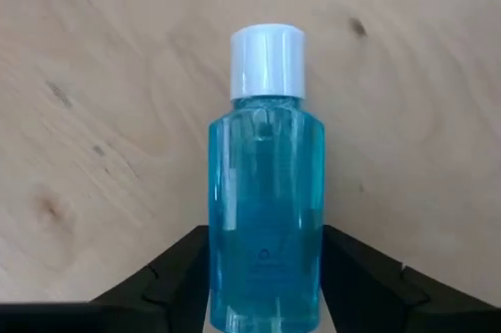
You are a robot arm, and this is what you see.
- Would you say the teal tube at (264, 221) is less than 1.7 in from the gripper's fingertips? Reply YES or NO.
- YES
